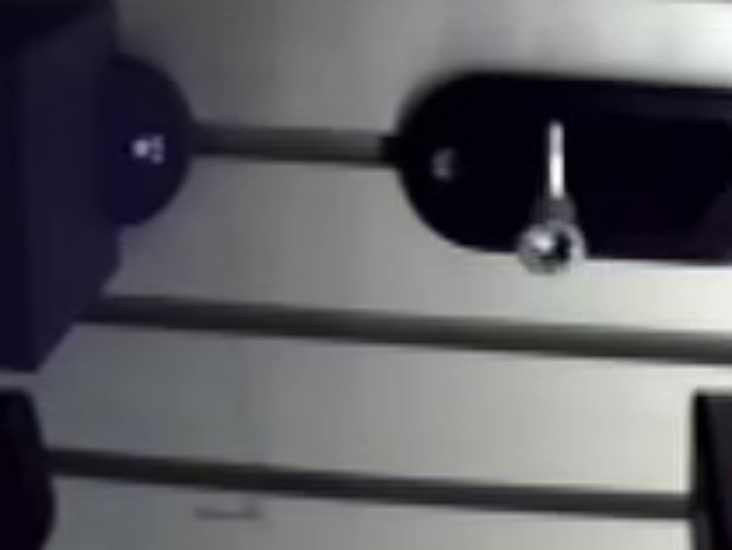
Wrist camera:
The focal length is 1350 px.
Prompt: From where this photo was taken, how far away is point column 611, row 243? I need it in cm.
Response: 33.0 centimeters.

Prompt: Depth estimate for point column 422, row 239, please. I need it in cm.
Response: 35.6 centimeters.

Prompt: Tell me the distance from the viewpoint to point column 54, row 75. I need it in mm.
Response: 304 millimeters.

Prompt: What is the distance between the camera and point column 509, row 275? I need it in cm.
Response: 35.6 centimeters.

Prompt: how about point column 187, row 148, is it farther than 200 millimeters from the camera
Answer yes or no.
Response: Yes.

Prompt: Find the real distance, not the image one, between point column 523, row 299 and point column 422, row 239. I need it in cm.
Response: 3.2 centimeters.

